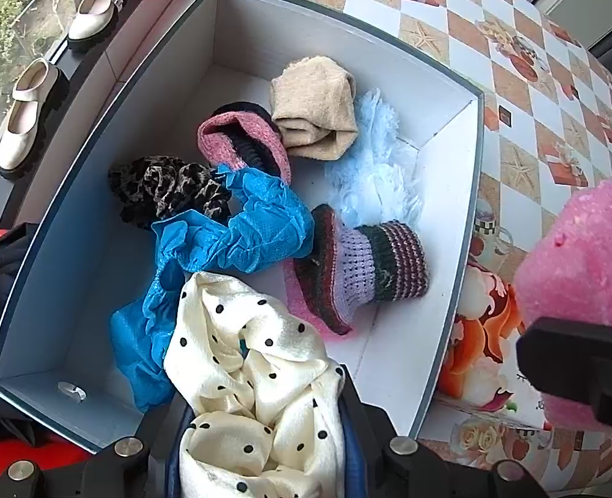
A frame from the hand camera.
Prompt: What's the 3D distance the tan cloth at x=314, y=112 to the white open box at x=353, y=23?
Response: 7 centimetres

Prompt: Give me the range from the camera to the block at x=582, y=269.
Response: 6 centimetres

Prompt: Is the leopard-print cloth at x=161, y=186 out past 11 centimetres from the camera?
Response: Yes

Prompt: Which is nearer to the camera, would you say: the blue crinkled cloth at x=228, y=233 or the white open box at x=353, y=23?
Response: The blue crinkled cloth

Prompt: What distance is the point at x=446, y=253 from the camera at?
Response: 21 centimetres

